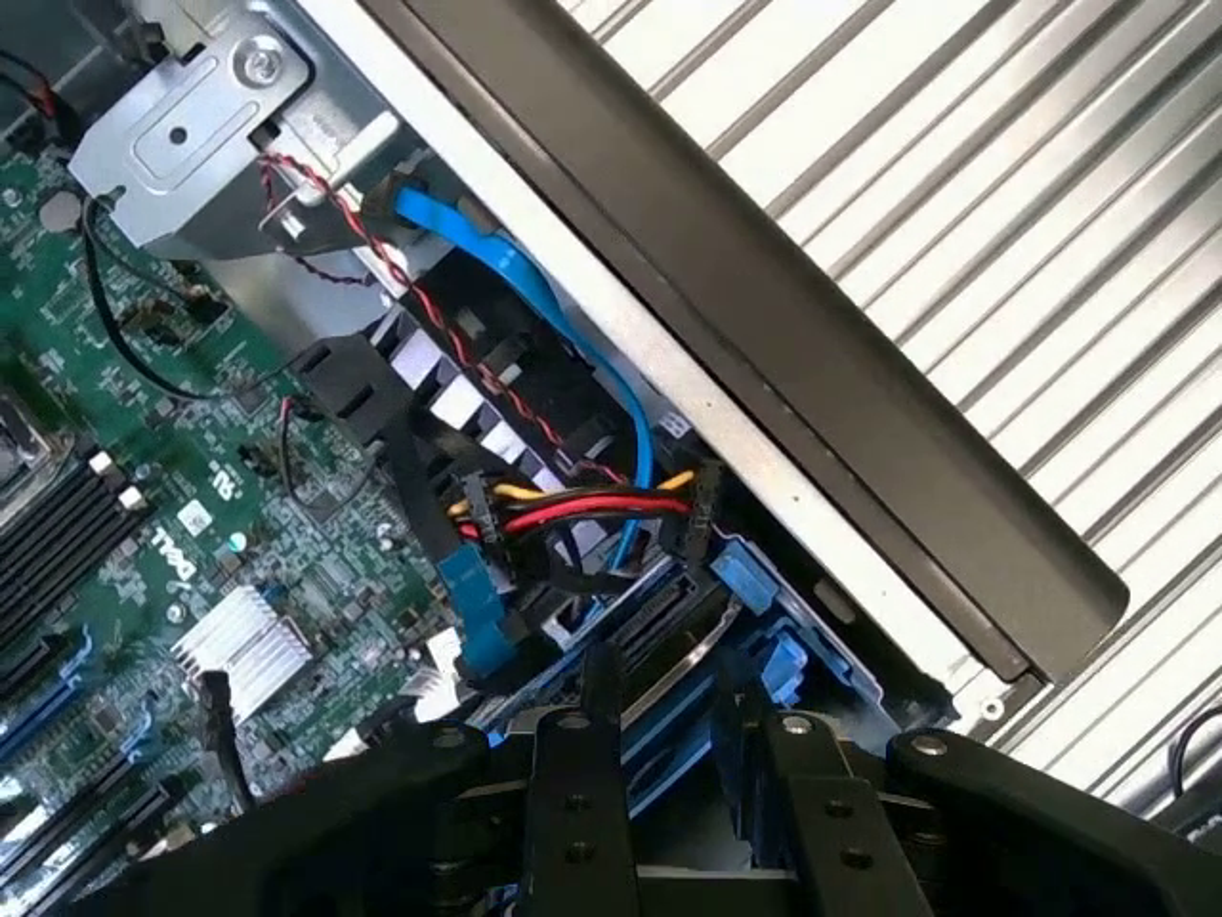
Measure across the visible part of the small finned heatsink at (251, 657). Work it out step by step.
Real size ≈ 4.4 cm
Edge pixels: (210, 613), (280, 688)
Size in pixels = √((280 − 210)² + (688 − 613)²) = 103 px
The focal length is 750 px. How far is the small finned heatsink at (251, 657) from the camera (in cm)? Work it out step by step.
Depth = focal length × real size / size in pixels = 750 × 4.4 / 103 = 32.0 cm
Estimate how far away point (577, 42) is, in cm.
18.0
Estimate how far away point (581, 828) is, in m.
0.081
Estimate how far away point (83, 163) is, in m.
0.254
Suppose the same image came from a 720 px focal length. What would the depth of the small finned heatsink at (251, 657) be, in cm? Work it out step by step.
Depth = focal length × real size / size in pixels = 720 × 4.4 / 103 = 30.8 cm
